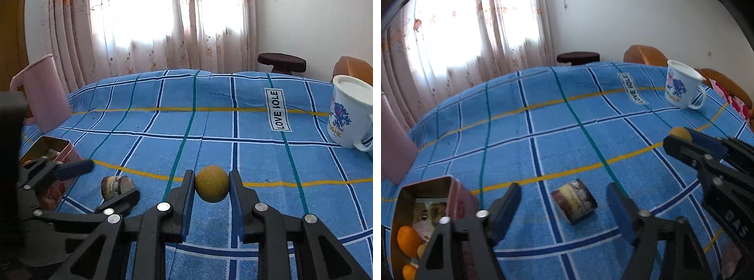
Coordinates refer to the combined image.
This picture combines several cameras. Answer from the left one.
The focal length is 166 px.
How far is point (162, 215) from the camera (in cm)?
7.0
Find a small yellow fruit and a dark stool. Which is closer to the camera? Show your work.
Small yellow fruit: at (212, 187), depth ≈ 10.6 cm
Dark stool: at (282, 61), depth ≈ 159.5 cm
Compare the depths: 10.6 < 159.5
Closer: small yellow fruit
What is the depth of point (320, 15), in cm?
135.4
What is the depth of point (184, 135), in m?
0.258
